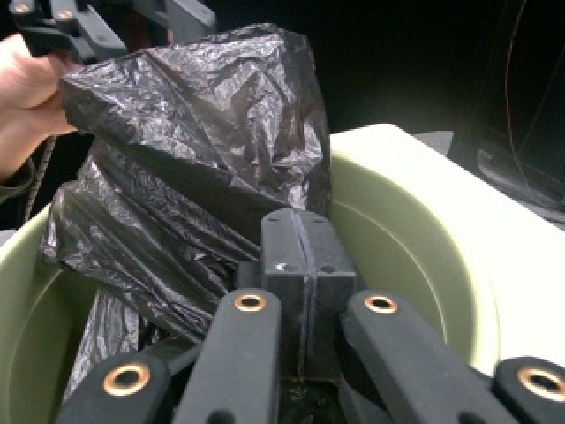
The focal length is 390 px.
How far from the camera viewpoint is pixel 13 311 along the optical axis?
0.17m

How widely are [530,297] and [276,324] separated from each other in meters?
0.42

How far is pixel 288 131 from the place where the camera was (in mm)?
163

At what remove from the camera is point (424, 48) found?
138.6 cm

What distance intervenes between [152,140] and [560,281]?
0.44m

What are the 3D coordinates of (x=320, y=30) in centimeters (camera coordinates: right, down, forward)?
(11.6, -56.2, 120.0)

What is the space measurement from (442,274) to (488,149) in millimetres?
1705

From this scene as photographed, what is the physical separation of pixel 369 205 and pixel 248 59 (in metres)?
0.11

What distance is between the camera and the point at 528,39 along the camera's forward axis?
1.39m

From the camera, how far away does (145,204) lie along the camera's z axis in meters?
0.15

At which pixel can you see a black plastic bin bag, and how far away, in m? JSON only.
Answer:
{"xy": [189, 177], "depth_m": 0.143}

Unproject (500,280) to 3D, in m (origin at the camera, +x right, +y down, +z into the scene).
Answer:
(0.225, 0.071, 0.414)

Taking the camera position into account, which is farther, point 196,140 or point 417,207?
point 417,207

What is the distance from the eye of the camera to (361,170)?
0.23 metres

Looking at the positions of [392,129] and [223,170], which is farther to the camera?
[392,129]

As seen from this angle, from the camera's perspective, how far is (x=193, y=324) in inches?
5.76

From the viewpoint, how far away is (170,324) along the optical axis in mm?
148
